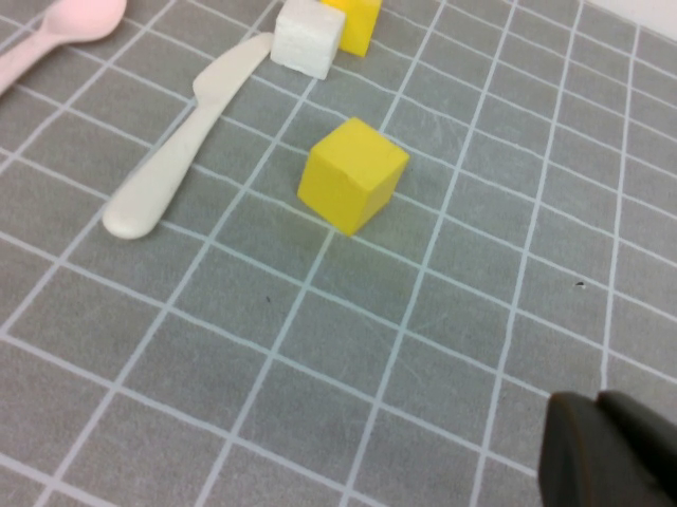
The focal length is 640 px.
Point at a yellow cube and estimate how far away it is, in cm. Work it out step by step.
Position in the image: (351, 174)
Endpoints: (319, 215), (380, 134)
Span in the image = √((380 − 319)² + (215 − 134)²) = 101 px
True span ≈ 4.9 cm
Depth = focal length × true span ÷ span in the image = 640 × 4.9 ÷ 101 = 31.0 cm
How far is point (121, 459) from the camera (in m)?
0.23
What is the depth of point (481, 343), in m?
0.30
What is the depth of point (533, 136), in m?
0.40
